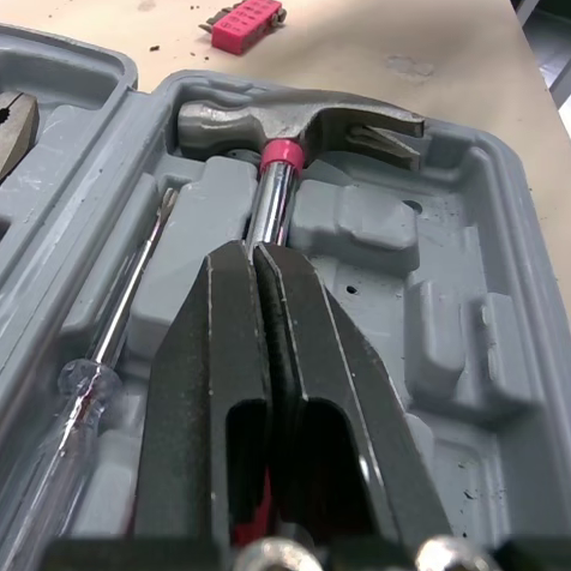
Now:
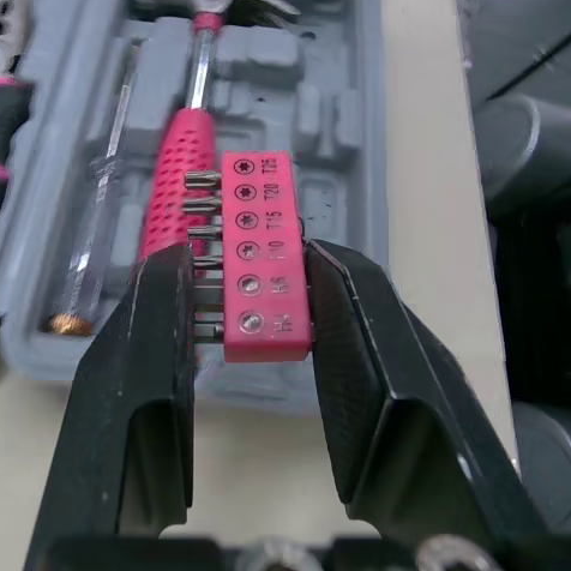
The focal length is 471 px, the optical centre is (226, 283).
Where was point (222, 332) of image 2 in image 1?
moved
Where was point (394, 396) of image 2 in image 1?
on the gripper
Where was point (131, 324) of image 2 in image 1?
on the gripper
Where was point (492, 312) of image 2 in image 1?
out of view
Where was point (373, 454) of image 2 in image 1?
on the gripper
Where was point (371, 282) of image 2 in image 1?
on the gripper
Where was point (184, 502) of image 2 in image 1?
on the gripper
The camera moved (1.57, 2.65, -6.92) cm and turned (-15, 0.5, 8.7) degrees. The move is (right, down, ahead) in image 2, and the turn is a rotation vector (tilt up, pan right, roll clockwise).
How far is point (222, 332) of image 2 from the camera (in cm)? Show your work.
In image 1: it moved, so can't triangulate
Estimated depth ≈ 8.7 cm
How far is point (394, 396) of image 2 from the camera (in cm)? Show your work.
In image 1: it moves with the camera, so can't triangulate
Estimated depth ≈ 5.7 cm
